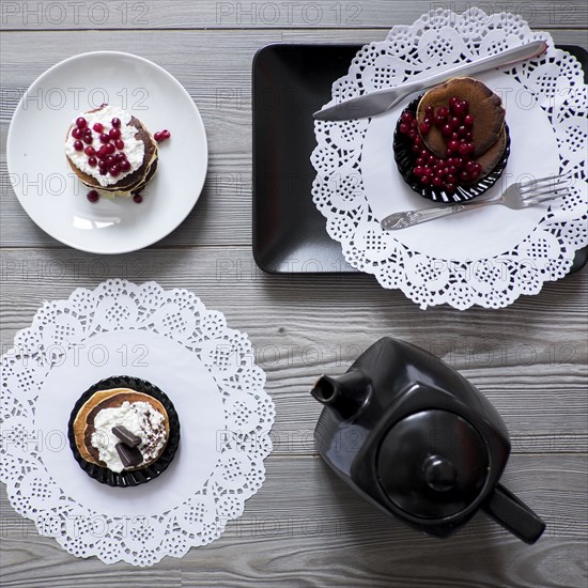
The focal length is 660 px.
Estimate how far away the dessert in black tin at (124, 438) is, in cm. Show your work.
Opposite edges: (67, 431), (180, 431)
Real span across the line of sight ≈ 14.6 cm
Span in pixels = 180 - 67 = 113 px
Distance from the camera = focal length · real span / span in pixels = 660 · 14.6 / 113 = 85.3 cm
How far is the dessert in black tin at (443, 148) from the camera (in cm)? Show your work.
Opposite edges: (451, 79), (451, 203)
Real span across the line of sight ≈ 16.4 cm
Span in pixels = 203 - 79 = 124 px
Distance from the camera = focal length · real span / span in pixels = 660 · 16.4 / 124 = 87.3 cm
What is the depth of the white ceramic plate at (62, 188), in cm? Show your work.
Opposite edges: (106, 51), (106, 254)
Real span across the line of sight ≈ 27.7 cm
Span in pixels = 254 - 51 = 203 px
Distance from the camera = focal length · real span / span in pixels = 660 · 27.7 / 203 = 90.1 cm
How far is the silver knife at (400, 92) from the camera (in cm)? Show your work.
Opposite edges: (316, 120), (547, 48)
Real span across the line of sight ≈ 32.3 cm
Span in pixels = √((547 - 316)² + (120 - 48)²) = 242 px
Distance from the camera = focal length · real span / span in pixels = 660 · 32.3 / 242 = 88.1 cm
